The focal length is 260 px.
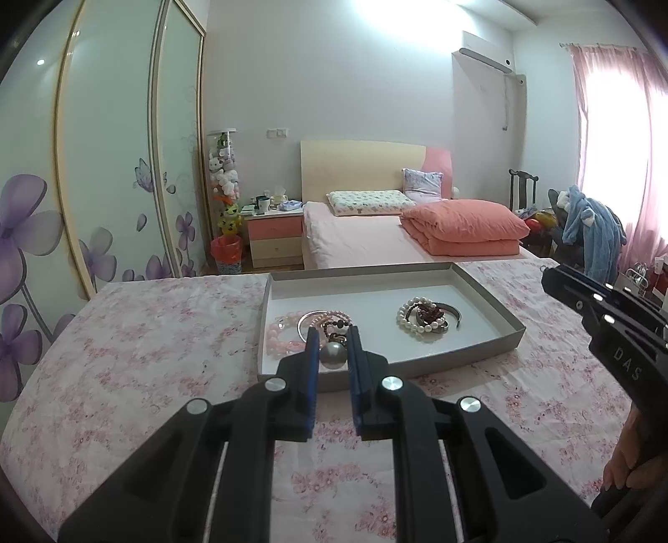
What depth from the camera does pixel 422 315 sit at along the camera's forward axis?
327mm

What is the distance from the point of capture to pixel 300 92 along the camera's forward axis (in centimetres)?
180.0

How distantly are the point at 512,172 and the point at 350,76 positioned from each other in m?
1.810

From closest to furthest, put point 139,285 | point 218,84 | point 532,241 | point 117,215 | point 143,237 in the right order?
point 139,285 → point 117,215 → point 143,237 → point 218,84 → point 532,241

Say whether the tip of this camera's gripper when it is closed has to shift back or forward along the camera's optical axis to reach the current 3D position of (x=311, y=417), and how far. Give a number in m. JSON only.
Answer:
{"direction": "back", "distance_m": 0.064}

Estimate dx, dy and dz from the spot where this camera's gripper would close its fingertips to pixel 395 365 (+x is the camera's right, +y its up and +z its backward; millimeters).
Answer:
(59, -53, -97)

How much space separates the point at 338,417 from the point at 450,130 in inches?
108.58

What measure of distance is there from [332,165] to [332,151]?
127 mm

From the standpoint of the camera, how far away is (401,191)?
224.6cm

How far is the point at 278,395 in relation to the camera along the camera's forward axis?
2.75 inches

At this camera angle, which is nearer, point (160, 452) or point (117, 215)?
point (160, 452)

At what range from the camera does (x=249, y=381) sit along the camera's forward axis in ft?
0.804

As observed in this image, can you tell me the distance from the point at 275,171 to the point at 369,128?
36.53 inches

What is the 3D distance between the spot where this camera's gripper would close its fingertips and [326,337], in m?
0.169

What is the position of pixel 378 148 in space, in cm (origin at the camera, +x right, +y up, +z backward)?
(40.7, 110.5, -207.6)

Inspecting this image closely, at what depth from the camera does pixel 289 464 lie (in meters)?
0.165

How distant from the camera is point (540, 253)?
6.421 ft

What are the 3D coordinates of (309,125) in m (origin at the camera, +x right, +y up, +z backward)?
(-0.208, 1.263, -1.950)

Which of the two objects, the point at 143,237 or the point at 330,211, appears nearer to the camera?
the point at 143,237

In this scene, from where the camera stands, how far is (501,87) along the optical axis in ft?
6.291

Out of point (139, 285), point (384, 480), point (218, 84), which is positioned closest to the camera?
point (384, 480)

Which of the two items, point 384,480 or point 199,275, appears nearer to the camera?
point 384,480

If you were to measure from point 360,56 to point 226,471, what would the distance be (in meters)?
2.612

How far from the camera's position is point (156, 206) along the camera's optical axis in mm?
1208

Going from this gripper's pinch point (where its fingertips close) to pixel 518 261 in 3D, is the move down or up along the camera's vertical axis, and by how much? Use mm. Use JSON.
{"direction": "up", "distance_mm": 63}

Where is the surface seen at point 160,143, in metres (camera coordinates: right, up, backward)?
(-1.014, 0.761, -1.114)

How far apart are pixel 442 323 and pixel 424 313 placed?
29mm
